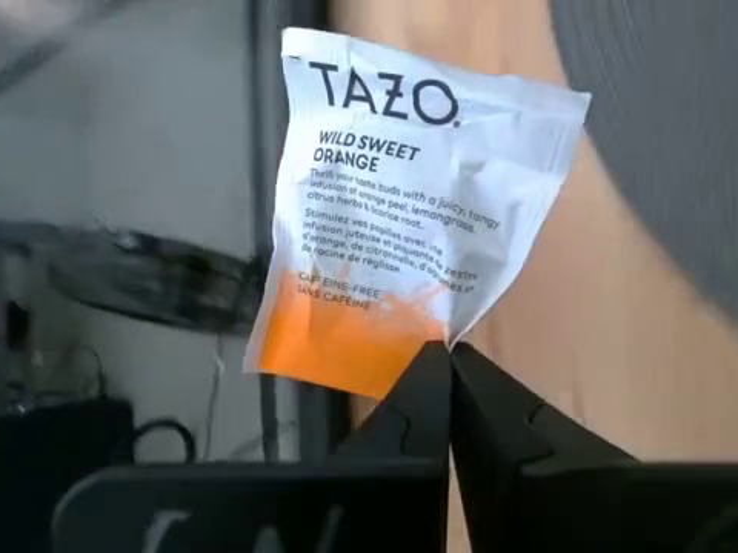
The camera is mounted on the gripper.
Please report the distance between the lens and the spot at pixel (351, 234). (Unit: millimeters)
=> 105
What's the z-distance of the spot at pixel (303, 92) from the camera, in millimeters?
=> 103
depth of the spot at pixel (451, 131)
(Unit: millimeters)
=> 100
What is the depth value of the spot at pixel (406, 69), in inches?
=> 3.9
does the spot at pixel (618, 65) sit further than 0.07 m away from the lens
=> Yep.
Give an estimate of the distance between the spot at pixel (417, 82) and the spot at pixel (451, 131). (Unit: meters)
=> 0.012
